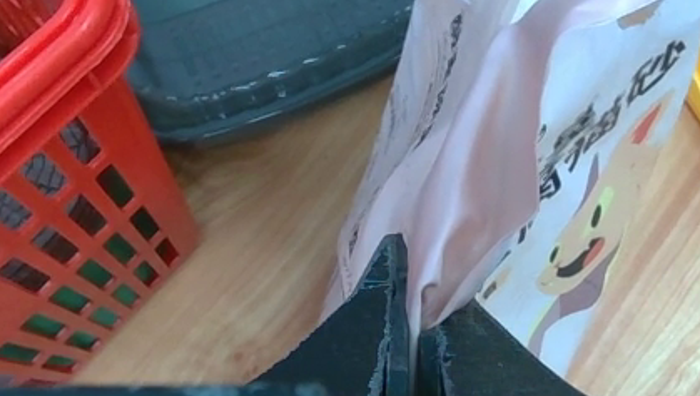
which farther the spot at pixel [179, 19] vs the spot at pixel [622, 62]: The spot at pixel [179, 19].
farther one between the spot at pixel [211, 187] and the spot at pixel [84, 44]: The spot at pixel [211, 187].
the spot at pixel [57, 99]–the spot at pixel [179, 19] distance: 20.8 centimeters.
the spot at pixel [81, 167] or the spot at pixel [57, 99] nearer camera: The spot at pixel [57, 99].
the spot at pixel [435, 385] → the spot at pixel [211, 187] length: 36.6 centimeters.
